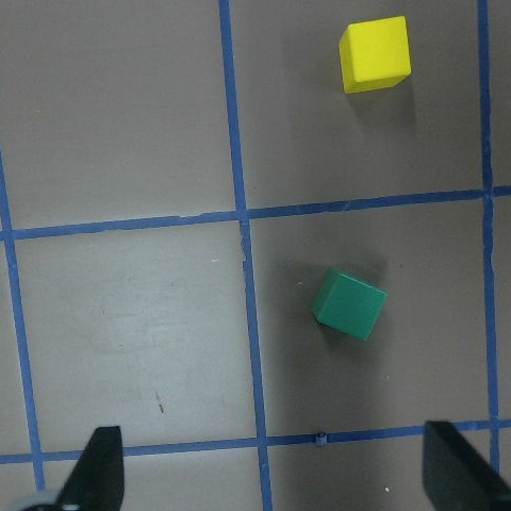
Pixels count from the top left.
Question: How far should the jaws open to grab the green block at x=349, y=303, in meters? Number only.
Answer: 0.06

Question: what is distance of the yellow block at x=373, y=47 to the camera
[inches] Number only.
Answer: 17

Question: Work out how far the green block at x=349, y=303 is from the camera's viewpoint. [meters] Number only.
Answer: 0.45

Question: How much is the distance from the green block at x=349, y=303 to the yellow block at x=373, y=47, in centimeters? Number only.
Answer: 22

